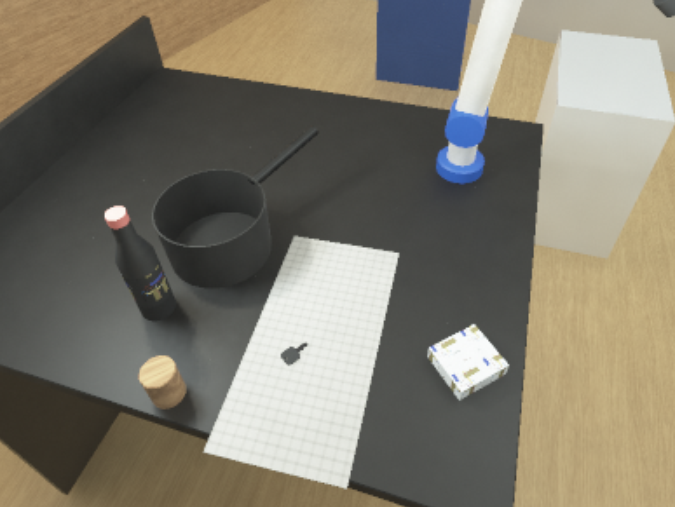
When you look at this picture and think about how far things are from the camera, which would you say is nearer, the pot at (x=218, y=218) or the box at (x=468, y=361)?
The box
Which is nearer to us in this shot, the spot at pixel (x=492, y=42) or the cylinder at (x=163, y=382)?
The cylinder at (x=163, y=382)
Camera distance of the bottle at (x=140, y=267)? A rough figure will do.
81 centimeters
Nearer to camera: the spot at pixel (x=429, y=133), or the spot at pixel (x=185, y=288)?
The spot at pixel (x=185, y=288)
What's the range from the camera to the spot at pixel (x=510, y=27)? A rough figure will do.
86 centimeters
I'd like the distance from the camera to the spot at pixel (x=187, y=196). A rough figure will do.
101 centimeters
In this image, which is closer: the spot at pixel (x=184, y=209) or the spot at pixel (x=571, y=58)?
The spot at pixel (x=184, y=209)
